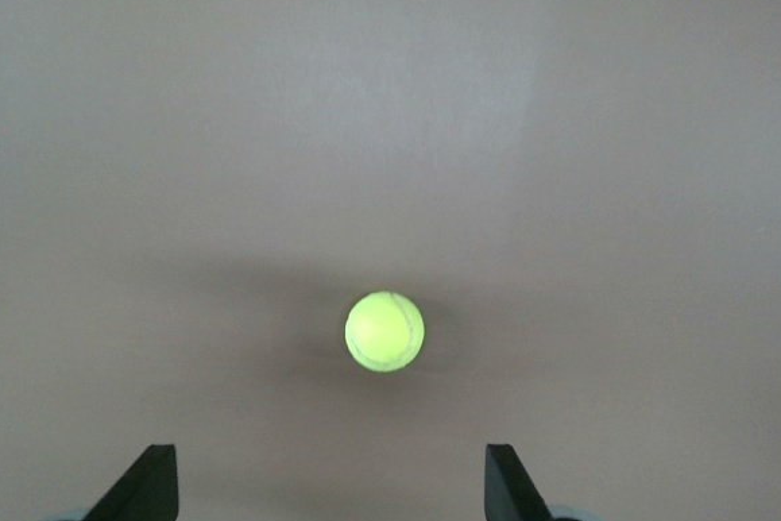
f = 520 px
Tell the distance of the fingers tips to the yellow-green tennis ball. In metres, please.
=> Approx. 0.259m.
